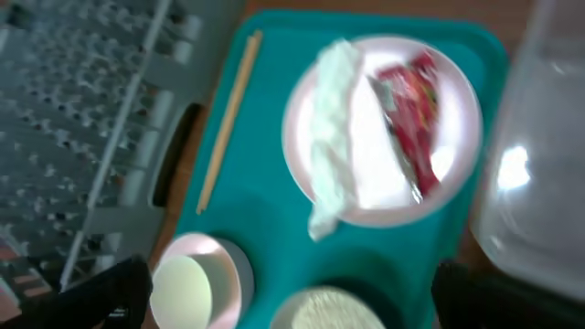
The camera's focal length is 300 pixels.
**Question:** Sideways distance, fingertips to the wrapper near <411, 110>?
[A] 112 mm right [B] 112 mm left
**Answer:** A

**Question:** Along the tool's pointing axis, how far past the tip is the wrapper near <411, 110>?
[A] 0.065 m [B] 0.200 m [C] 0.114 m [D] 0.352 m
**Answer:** B

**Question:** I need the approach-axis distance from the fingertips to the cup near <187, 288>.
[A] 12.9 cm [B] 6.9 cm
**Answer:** A

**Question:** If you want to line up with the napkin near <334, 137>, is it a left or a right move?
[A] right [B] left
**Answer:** A

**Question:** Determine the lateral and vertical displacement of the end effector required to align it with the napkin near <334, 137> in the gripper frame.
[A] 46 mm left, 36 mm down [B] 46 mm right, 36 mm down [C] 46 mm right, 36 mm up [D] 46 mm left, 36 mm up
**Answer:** B

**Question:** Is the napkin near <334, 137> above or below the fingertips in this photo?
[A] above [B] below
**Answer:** A

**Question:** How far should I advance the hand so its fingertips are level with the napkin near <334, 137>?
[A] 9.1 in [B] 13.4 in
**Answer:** A

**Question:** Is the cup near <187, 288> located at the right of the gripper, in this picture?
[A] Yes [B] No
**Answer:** B

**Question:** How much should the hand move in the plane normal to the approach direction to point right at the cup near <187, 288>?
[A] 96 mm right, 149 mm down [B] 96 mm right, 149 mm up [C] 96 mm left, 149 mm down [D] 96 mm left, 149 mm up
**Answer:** C

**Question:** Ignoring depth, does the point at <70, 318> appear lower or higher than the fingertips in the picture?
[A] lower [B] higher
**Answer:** A

